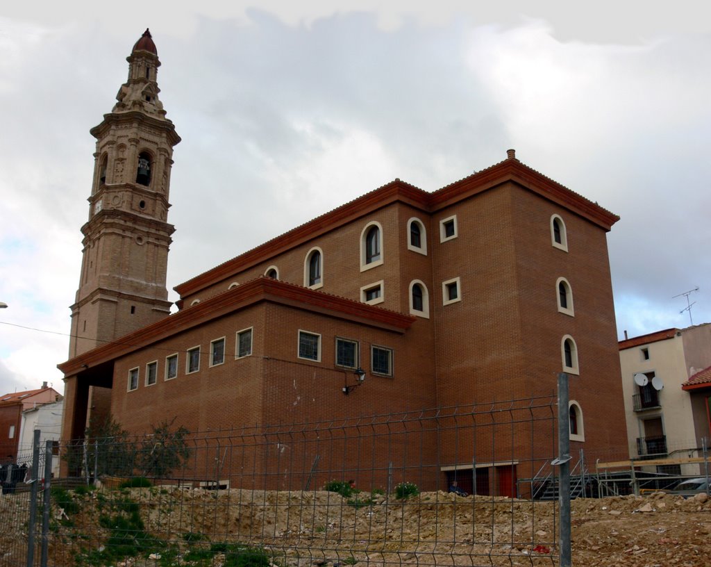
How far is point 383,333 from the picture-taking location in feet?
93.4

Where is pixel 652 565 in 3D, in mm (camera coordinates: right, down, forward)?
(3127, 2966, 8266)

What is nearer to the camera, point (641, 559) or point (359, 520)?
point (641, 559)

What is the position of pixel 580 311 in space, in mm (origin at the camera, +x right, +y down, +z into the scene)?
(8817, 1100, 30703)

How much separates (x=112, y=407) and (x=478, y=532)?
2477cm

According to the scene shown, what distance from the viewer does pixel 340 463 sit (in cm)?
2441

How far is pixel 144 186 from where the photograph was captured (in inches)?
1834

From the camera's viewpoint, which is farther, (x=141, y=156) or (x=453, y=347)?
(x=141, y=156)

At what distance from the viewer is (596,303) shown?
31.7 metres

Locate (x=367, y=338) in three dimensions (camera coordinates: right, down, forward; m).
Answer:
(0.43, 1.96, 27.89)

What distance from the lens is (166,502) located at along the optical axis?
38.0ft

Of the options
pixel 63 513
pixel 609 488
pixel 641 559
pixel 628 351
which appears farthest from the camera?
pixel 628 351

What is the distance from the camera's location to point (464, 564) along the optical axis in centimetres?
827

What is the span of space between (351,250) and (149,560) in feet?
73.8

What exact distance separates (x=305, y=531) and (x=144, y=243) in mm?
35134

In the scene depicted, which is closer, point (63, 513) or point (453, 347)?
point (63, 513)

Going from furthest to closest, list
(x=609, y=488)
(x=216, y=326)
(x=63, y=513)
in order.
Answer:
(x=216, y=326), (x=609, y=488), (x=63, y=513)

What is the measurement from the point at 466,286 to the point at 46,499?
2242 centimetres

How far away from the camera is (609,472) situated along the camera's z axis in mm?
23734

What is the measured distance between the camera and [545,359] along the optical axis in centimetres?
2808

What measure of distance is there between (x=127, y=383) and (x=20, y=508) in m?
22.6

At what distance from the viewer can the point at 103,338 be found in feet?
137

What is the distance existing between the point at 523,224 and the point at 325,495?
754 inches
